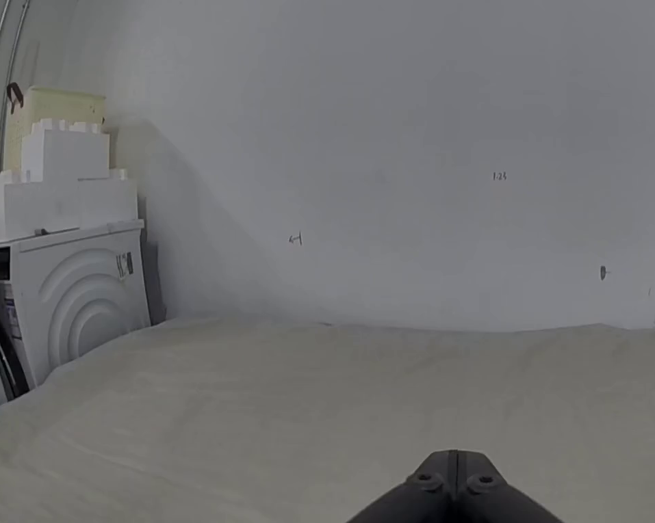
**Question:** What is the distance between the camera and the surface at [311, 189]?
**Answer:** Around 1244 mm.

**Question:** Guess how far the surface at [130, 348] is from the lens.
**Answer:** I'd say 1021 mm.

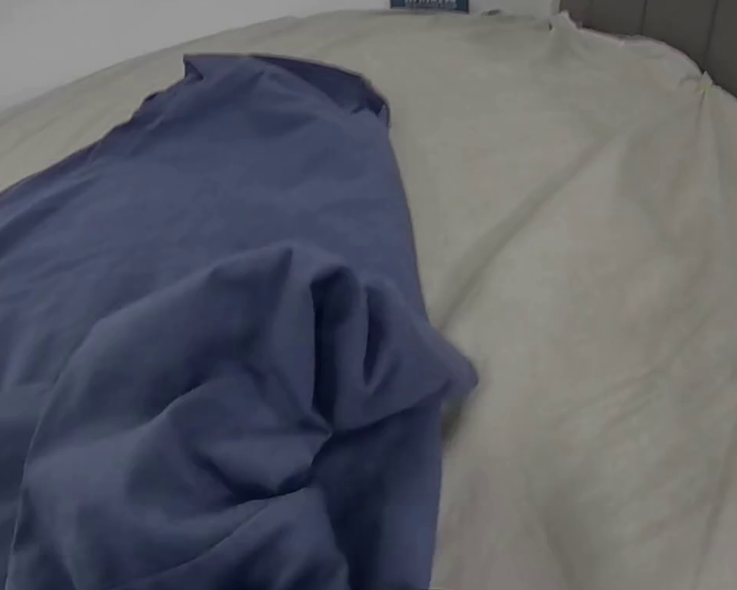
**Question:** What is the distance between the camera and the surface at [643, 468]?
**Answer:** Around 127 mm.

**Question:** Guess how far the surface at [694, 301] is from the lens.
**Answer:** I'd say 182 mm.

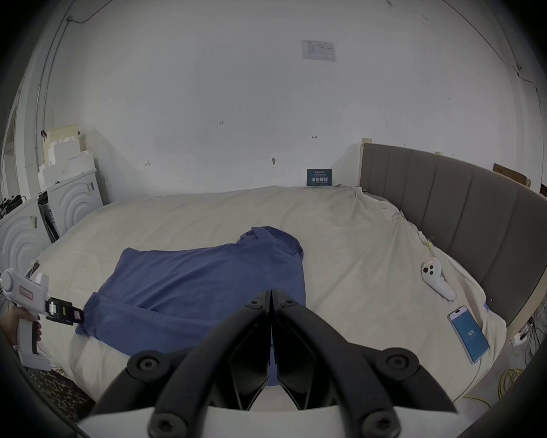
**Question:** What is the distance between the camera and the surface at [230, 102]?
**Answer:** Around 942 mm.

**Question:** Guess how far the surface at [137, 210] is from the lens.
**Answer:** I'd say 870 mm.

